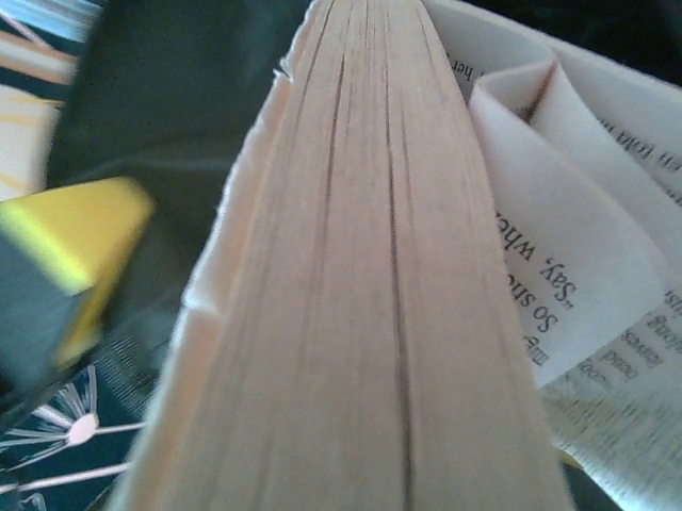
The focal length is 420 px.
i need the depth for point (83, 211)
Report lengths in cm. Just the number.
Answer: 13.5
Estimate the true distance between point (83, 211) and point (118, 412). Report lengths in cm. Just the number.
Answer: 56.3
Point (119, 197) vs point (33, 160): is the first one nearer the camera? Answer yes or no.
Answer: Yes.
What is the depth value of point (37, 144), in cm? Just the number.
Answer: 55.9
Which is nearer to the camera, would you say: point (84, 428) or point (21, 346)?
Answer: point (21, 346)
